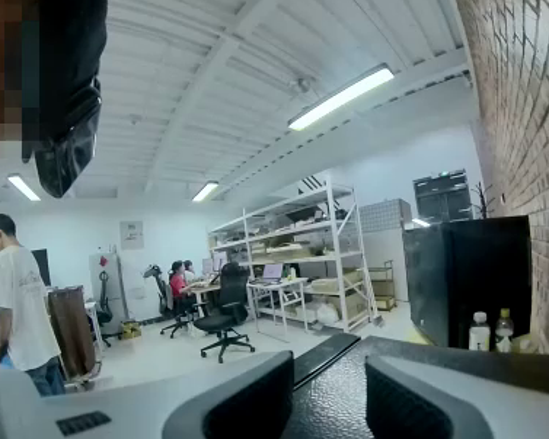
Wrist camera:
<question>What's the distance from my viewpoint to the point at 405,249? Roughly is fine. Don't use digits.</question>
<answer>Ninety-three centimetres.</answer>
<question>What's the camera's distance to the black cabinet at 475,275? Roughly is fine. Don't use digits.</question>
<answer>Fifty centimetres.</answer>
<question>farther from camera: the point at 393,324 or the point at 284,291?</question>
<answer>The point at 284,291.</answer>
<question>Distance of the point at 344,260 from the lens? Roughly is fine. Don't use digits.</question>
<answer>Three hundred twenty-six centimetres.</answer>
